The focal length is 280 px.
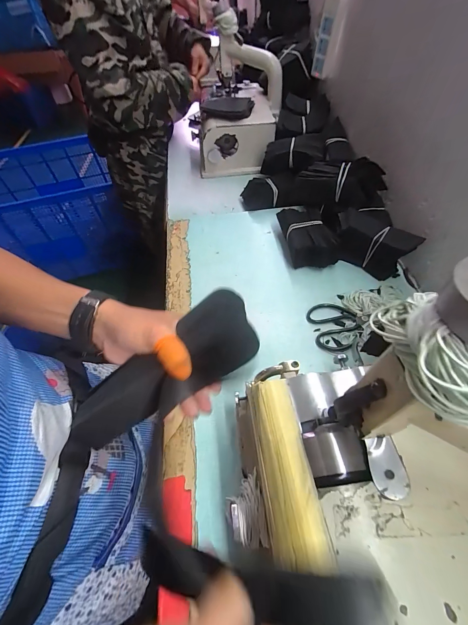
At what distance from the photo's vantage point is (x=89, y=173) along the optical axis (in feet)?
6.07

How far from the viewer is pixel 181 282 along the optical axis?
2.092 ft

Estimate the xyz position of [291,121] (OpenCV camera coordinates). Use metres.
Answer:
(0.183, -0.605, 0.878)

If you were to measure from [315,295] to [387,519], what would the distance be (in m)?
0.41

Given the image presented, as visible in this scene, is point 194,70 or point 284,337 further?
point 194,70

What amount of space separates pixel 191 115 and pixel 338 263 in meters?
0.96

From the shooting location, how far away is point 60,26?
655 mm

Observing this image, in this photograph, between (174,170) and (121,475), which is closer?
(121,475)

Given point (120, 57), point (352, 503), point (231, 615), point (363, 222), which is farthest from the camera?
point (120, 57)

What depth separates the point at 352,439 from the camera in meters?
0.29

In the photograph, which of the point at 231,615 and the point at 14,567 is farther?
the point at 14,567

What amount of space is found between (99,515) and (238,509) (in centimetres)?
15.6

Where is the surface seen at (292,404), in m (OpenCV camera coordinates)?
(0.068, 0.108, 0.324)

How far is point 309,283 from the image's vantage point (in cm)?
61.5

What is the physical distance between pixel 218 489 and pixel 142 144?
1.06 metres

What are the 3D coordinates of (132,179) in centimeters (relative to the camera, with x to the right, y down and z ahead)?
(-37.8, -49.4, 102.8)

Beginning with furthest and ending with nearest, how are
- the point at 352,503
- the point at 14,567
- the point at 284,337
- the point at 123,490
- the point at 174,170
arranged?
the point at 174,170, the point at 284,337, the point at 123,490, the point at 352,503, the point at 14,567

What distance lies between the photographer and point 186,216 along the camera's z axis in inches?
31.39

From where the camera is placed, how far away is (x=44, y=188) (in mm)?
1830

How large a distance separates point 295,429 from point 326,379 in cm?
7.1

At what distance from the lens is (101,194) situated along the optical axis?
142.3cm

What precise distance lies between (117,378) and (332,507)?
24.0 centimetres

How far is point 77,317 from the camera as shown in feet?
0.90
